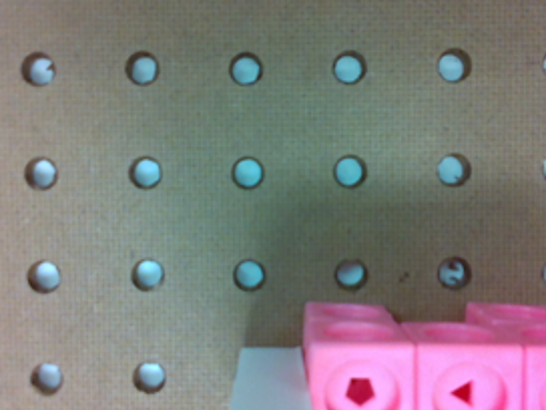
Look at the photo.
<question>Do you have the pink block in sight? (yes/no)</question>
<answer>yes</answer>
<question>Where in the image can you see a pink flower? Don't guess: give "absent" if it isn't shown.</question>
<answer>absent</answer>
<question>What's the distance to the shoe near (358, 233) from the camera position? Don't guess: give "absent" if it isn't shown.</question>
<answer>absent</answer>
